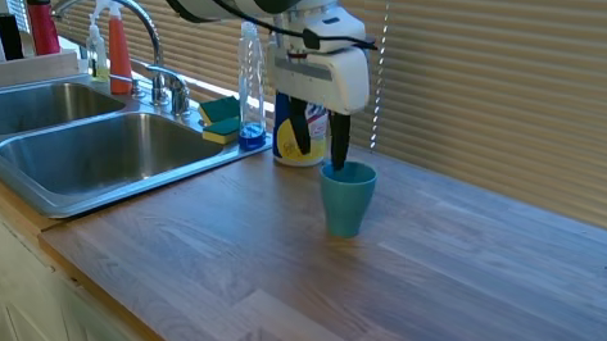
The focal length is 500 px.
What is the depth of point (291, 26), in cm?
61.7
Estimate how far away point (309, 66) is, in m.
0.66
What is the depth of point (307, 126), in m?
0.77
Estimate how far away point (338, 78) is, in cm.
60.3
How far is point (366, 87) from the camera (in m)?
0.62
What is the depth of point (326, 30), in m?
0.59
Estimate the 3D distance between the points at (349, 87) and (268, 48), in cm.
18.5
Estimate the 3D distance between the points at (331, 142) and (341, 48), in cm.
13.4
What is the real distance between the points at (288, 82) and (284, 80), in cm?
1.1
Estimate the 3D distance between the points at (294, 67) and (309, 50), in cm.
7.3
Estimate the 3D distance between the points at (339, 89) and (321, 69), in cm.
4.6
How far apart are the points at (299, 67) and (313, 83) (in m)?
0.04
